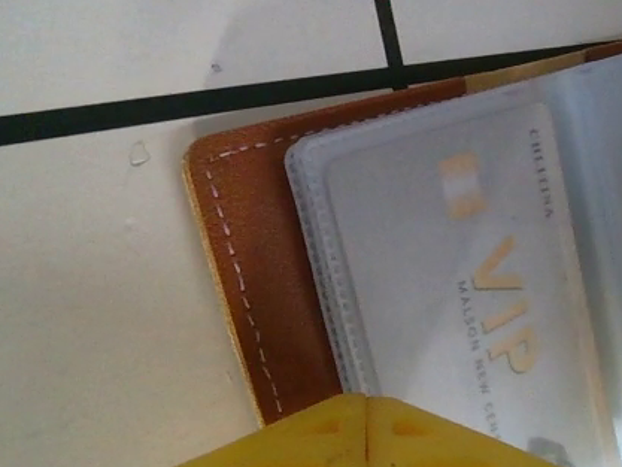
Q: What's the depth of the spot at (111, 191) in this frame?
A: 9 cm
B: 5 cm
A: A
Q: Find the distance between the brown card holder seen at (249, 269) and the camera.
A: 20 cm
B: 9 cm
C: 45 cm
A: B
Q: Distance, the spot at (485, 93) to the brown card holder seen at (249, 269)? Roughly is fine.
A: 5 cm
Q: Say the depth of the spot at (121, 306).
A: 9 cm
B: 5 cm
C: 17 cm
D: 33 cm
A: A
Q: How far do you reckon the spot at (121, 306) is from the spot at (278, 311)? Roughly is fine.
A: 2 cm
Q: Estimate how far from the lens the spot at (218, 240) is.
A: 4 cm
B: 9 cm
C: 2 cm
D: 1 cm
A: B
Q: What depth would a depth sensor at the camera report for the spot at (148, 230)?
A: 16 cm
B: 9 cm
A: B
